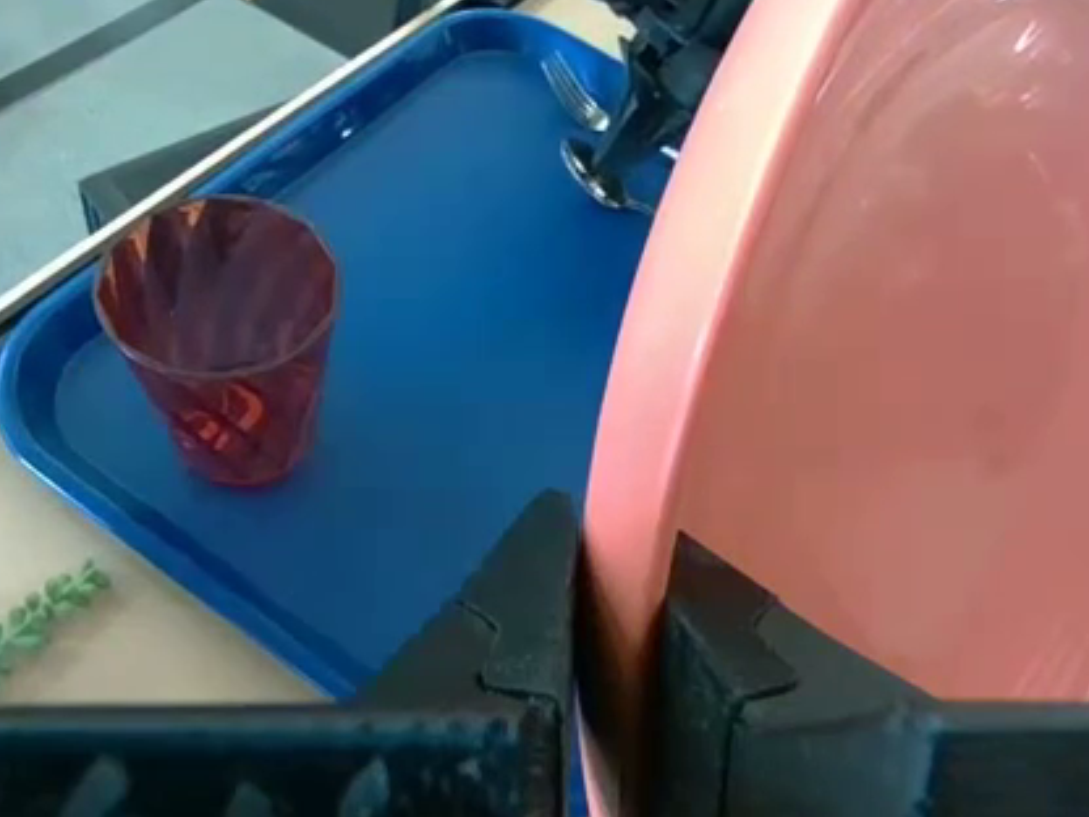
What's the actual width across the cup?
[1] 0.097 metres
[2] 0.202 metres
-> 1
